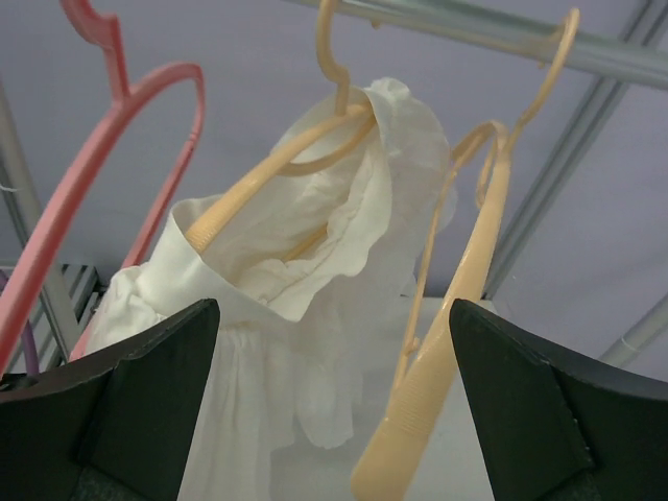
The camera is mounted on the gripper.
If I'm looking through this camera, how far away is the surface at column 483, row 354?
about 4.6 inches
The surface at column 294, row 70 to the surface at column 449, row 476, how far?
about 22.5 inches
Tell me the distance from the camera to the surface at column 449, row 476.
about 21.7 inches
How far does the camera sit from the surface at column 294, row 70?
about 19.8 inches
